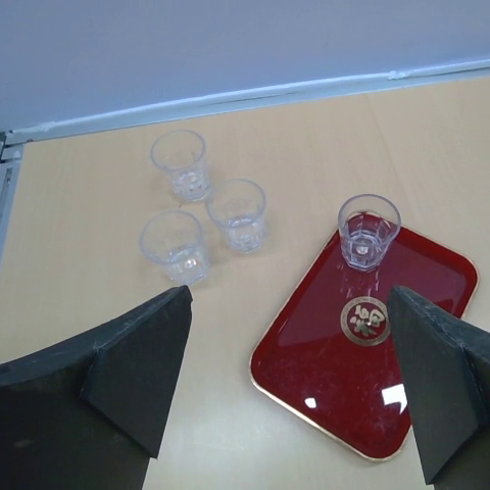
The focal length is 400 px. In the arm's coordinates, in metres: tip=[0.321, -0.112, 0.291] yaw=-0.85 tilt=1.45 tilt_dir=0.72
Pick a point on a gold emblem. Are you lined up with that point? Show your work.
Gold emblem: pixel (364, 315)
Where the gripper would land if it went straight down: (305, 418)
Error right in the picture ≈ 0.064 m
Error up in the picture ≈ 0.103 m
Picture right, in the arm's axes = (cos(yaw), sin(yaw)) = (cos(-0.85), sin(-0.85)) = (0.660, -0.751)
Picture up, in the arm's axes = (-sin(yaw), cos(yaw)) = (0.751, 0.660)
Move = error right × picture right + error up × picture up = 0.064 × (0.660, -0.751) + 0.103 × (0.751, 0.660) = (0.120, 0.020) m
Goal = tip + move = (0.321, -0.112) + (0.120, 0.020) = (0.441, -0.092) m
Distance to move = √(0.120² + 0.020²) = 0.122 m
Lined up (within 0.02 m)? 0.122 ≥ 0.02, so no
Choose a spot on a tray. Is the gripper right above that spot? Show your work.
Tray: pixel (324, 361)
Where the gripper would land if it went straight down: (305, 418)
Error right in the picture ≈ 0.019 m
Error up in the picture ≈ 0.055 m
Picture right, in the arm's axes = (cos(yaw), sin(yaw)) = (cos(-0.85), sin(-0.85)) = (0.660, -0.751)
Picture up, in the arm's axes = (-sin(yaw), cos(yaw)) = (0.751, 0.660)
Move = error right × picture right + error up × picture up = 0.019 × (0.660, -0.751) + 0.055 × (0.751, 0.660) = (0.054, 0.022) m
Goal = tip + move = (0.321, -0.112) + (0.054, 0.022) = (0.375, -0.090) m
Distance to move = √(0.054² + 0.022²) = 0.058 m
Lined up (within 0.02 m)? 0.058 ≥ 0.02, so no
